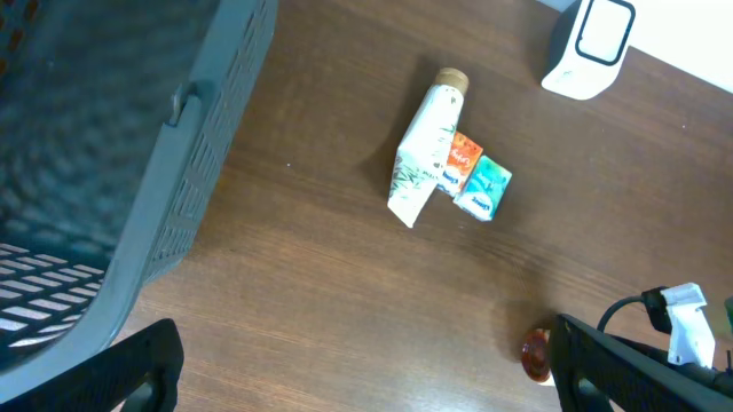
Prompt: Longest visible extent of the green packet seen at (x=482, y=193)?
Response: 7.7 cm.

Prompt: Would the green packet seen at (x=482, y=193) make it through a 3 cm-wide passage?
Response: No.

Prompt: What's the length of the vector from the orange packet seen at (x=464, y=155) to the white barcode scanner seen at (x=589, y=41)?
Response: 24.2 cm.

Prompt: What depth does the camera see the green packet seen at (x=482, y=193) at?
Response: 49.0 cm.

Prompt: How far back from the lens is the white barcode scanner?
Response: 51.2 cm.

